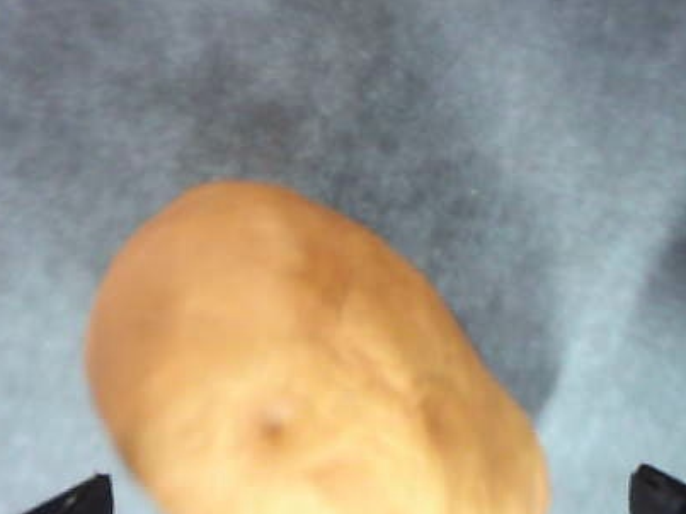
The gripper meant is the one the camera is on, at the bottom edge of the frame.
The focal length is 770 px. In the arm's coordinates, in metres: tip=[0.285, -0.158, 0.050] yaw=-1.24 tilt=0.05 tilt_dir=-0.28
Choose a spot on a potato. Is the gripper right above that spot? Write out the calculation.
Potato: pixel (312, 412)
Going straight down, the gripper lands at: (374, 494)
Gap right in the picture ≈ -0.009 m
Gap up in the picture ≈ 0.021 m
Picture right, in the arm's axes = (cos(yaw), sin(yaw)) = (cos(-1.24), sin(-1.24)) = (0.325, -0.946)
Picture up, in the arm's axes = (-sin(yaw), cos(yaw)) = (0.946, 0.325)
Move = gap right · picture right + gap up · picture up = -0.009 · (0.325, -0.946) + 0.021 · (0.946, 0.325) = (0.017, 0.015) m
New position = tip + move = (0.285, -0.158) + (0.017, 0.015) = (0.302, -0.143) m
Distance to move = √(0.017² + 0.015²) = 0.023 m
Lined up (within 0.02 m)? 0.023 ≥ 0.02, so no
